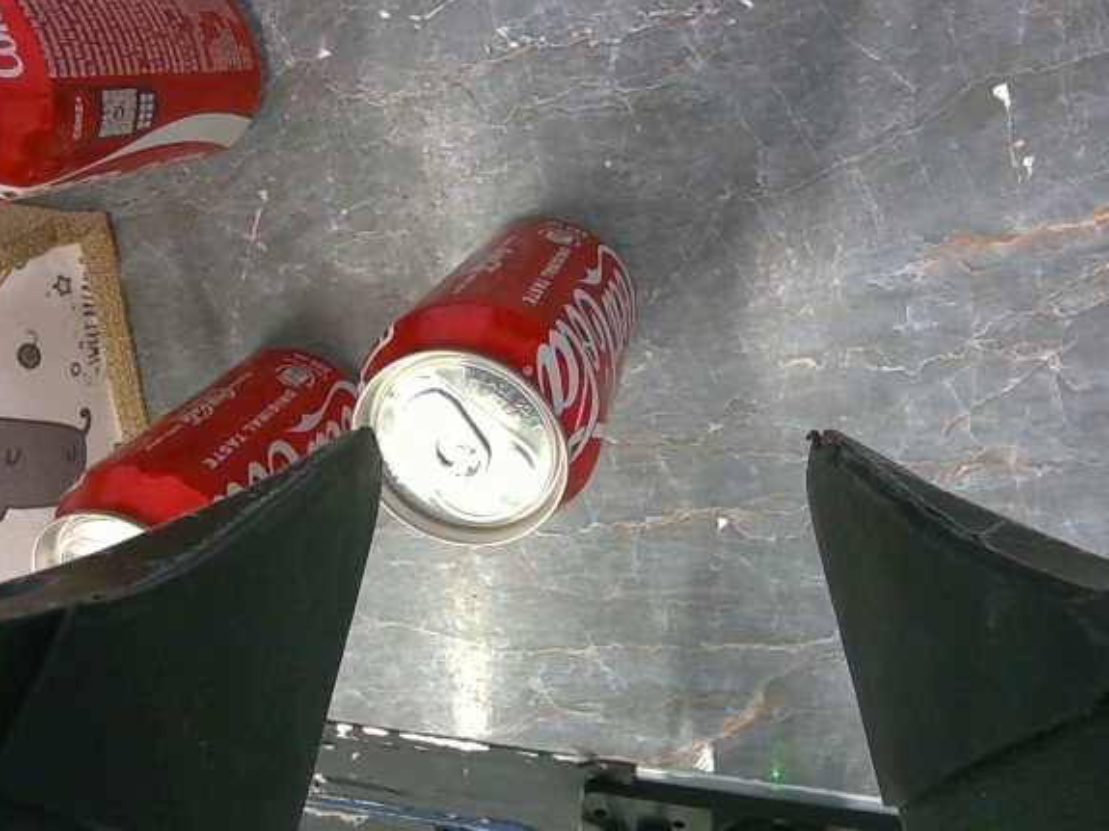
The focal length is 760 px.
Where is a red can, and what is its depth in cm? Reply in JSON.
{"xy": [284, 402], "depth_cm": 26.7}
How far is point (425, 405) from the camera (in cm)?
17.7
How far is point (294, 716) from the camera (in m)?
0.110
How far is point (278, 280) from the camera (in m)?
0.297
